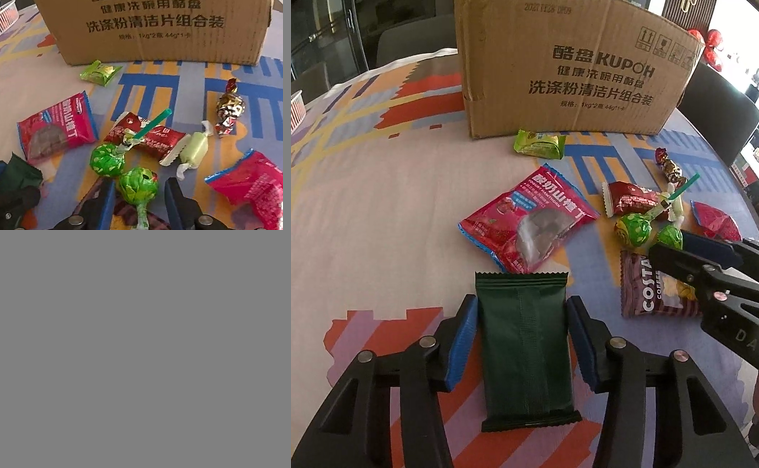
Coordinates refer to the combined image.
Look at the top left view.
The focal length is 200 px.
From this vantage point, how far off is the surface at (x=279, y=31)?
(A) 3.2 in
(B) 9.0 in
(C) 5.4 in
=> B
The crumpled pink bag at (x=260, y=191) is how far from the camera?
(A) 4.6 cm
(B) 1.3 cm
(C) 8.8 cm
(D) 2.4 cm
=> C
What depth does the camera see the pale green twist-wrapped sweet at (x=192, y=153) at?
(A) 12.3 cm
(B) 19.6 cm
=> A
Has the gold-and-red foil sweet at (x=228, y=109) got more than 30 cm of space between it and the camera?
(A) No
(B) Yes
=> A
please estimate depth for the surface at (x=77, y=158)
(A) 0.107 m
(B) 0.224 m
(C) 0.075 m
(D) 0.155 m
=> D
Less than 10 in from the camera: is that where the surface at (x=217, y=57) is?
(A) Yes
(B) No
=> A
